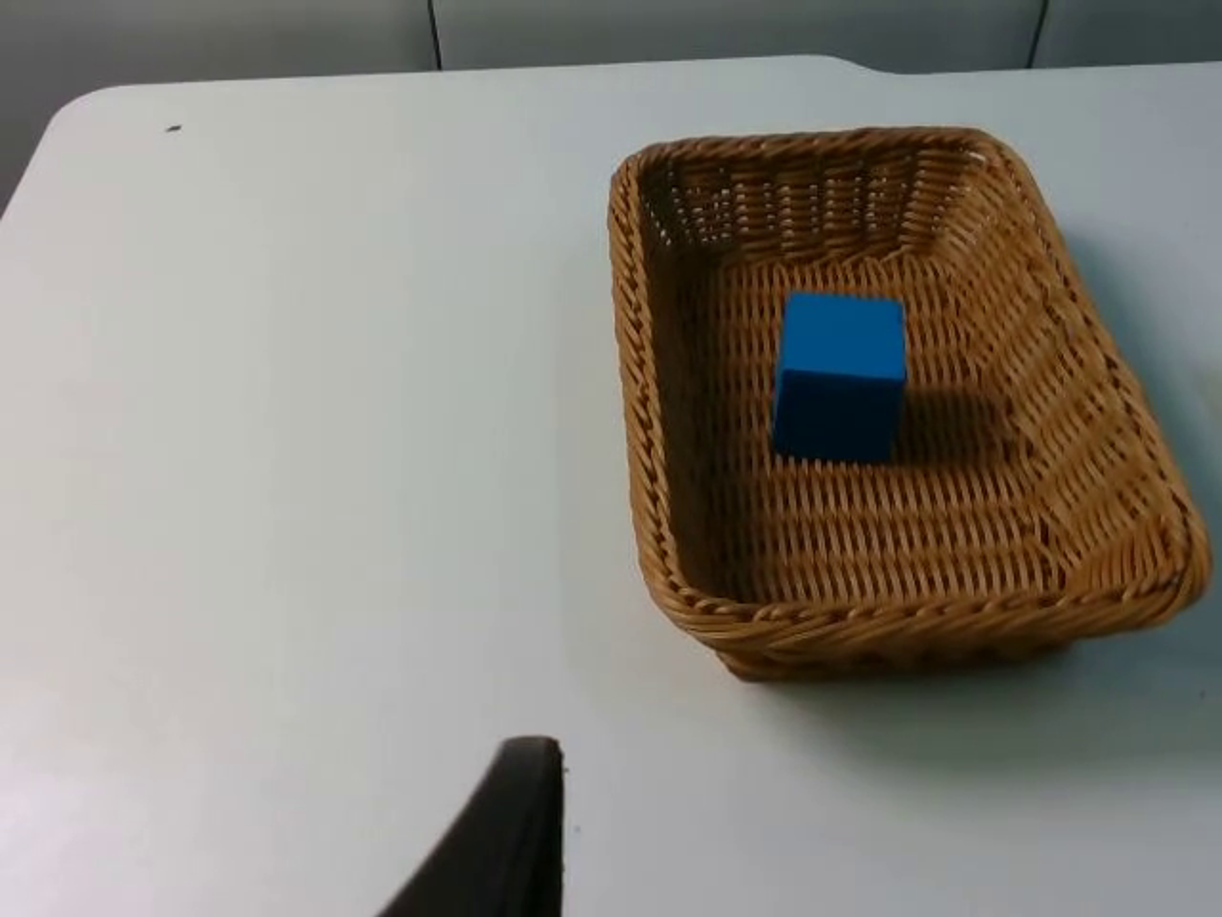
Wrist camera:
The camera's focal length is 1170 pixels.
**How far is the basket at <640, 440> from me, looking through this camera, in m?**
approximately 0.454 m

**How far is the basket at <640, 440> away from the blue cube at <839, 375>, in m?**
approximately 0.089 m

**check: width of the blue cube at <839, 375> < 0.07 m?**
yes

